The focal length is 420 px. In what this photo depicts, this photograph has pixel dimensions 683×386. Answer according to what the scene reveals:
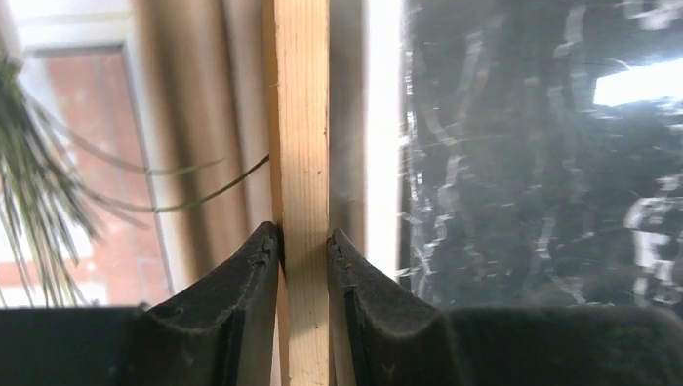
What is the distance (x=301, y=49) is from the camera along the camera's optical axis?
0.115 metres

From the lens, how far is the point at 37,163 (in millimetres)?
203

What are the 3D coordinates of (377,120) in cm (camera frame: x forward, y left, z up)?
(21.3, -1.7, 3.6)

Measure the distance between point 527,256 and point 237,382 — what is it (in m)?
0.225

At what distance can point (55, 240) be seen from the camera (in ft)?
0.720

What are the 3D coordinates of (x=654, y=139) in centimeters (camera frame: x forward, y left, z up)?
(23.8, -16.8, 2.9)

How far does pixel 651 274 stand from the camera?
27.1 cm

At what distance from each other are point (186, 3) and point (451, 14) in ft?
0.403

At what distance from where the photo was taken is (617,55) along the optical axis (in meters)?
0.218

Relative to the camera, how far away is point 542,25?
20.9 cm

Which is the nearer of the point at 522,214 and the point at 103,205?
the point at 103,205

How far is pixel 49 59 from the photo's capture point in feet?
0.608

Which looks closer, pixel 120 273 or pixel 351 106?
pixel 351 106

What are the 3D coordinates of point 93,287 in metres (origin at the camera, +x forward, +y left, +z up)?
(0.232, 0.143, -0.054)

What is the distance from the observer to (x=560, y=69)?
0.218 metres

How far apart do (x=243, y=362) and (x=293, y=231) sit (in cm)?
5.8

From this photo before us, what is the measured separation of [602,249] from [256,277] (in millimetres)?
239

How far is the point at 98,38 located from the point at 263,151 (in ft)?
0.305

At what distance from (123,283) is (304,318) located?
5.68 inches

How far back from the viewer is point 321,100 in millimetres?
123

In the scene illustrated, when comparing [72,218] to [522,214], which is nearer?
[72,218]
